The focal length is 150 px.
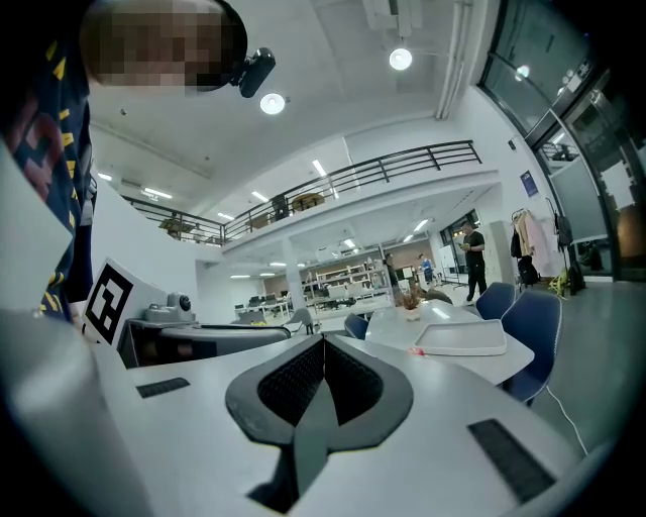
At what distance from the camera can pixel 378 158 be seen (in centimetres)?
312.4

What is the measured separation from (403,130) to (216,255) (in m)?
6.455

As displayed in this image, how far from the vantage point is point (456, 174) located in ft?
7.669

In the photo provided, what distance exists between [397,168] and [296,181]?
13.877ft

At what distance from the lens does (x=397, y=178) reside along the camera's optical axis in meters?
2.992

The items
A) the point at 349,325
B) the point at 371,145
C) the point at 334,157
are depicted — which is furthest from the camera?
the point at 334,157

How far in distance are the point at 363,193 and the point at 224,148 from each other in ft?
14.432

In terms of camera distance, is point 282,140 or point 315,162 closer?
point 282,140

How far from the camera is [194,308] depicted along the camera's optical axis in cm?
203.7

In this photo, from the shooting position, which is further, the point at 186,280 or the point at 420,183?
the point at 420,183

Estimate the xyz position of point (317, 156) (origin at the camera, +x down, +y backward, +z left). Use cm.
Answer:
(-376.9, -482.7, 24.6)

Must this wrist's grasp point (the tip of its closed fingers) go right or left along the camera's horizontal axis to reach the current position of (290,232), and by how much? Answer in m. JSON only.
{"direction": "left", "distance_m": 0.802}

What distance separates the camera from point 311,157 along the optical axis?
4835 millimetres

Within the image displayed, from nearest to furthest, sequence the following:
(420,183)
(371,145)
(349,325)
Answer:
(349,325), (420,183), (371,145)

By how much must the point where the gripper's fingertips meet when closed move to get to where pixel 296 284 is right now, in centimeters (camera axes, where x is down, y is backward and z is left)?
(47.4, -331.7, 63.3)

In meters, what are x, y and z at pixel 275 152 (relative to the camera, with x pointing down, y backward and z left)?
(-3.207, -3.848, 1.457)

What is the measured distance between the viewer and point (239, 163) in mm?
4029

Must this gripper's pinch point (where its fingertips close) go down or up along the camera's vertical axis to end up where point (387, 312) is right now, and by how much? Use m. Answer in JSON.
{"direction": "down", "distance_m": 0.417}

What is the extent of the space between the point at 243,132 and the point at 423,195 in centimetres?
493.9

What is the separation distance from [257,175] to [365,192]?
3538mm

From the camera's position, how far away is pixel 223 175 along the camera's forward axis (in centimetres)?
427.8

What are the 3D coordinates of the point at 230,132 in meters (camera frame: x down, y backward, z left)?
(-3.647, -3.155, 2.656)

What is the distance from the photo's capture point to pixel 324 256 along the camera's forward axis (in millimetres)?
3236

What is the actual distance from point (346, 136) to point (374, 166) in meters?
1.435

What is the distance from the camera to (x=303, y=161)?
4.954m

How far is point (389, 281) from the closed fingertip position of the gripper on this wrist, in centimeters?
305.1
